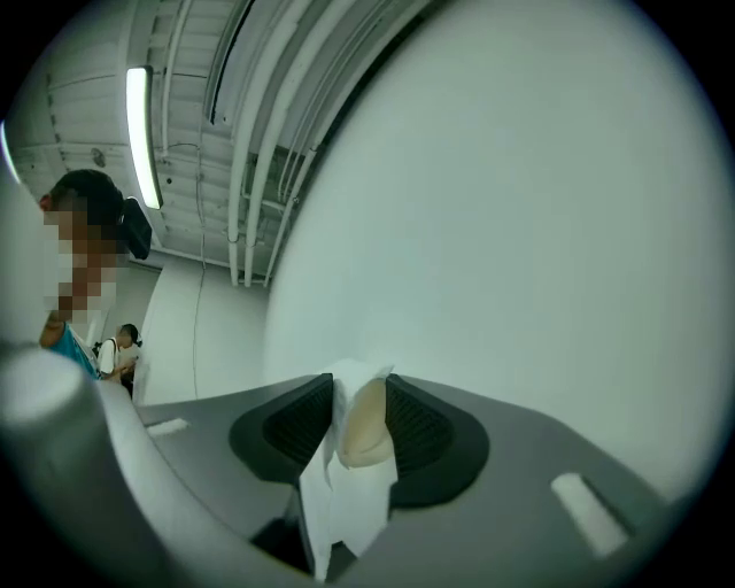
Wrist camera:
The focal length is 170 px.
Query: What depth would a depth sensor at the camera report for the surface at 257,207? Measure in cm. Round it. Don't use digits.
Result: One hundred nine centimetres.
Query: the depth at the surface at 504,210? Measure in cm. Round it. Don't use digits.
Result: Ten centimetres.
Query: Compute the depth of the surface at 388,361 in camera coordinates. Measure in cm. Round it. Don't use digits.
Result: Seventeen centimetres.
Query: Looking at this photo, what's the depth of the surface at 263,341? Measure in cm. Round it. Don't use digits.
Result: One hundred ninety-four centimetres.
